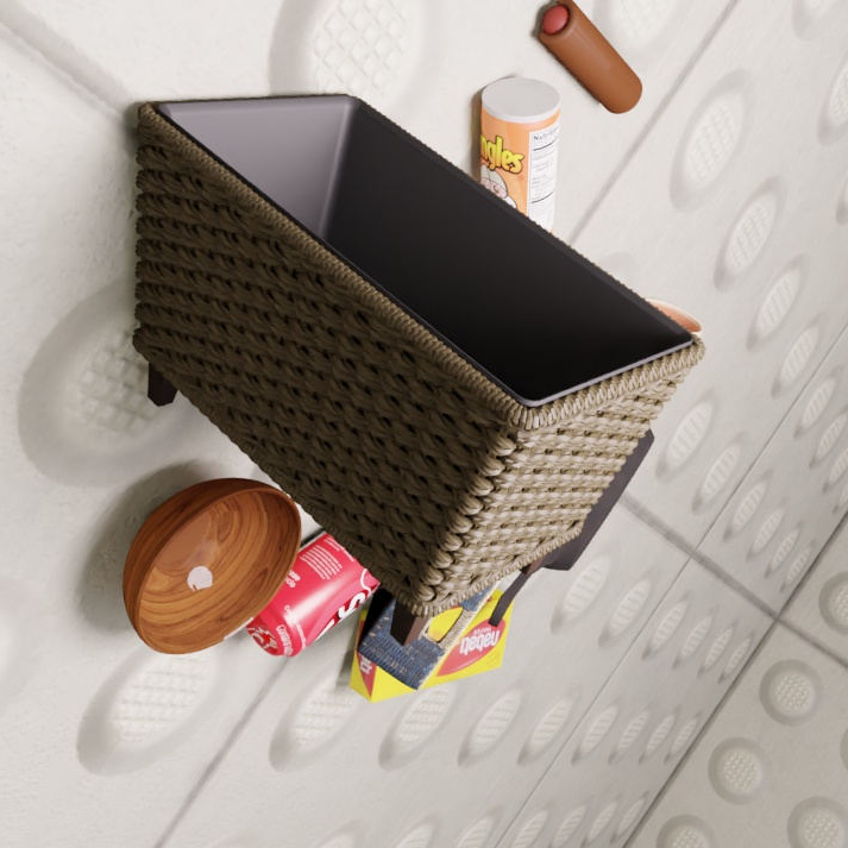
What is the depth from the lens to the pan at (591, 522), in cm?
128.8
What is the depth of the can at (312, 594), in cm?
98.3
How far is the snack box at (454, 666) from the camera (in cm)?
121.2
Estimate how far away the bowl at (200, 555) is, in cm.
82.7
